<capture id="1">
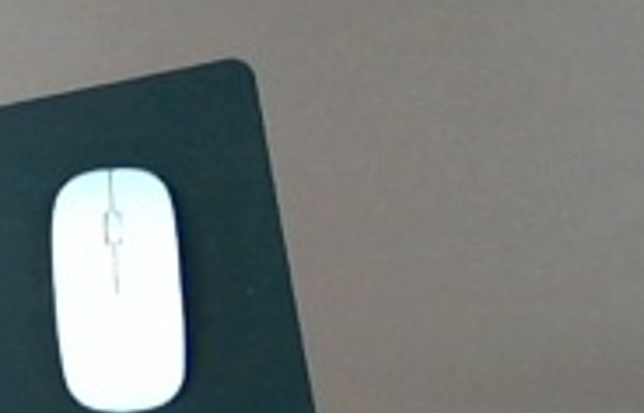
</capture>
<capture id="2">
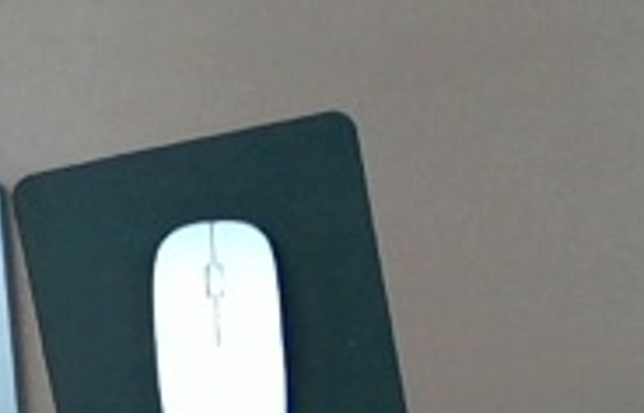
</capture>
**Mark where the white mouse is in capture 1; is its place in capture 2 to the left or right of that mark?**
right

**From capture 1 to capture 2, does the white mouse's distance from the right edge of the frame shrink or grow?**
shrink

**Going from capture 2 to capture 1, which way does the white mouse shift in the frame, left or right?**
left

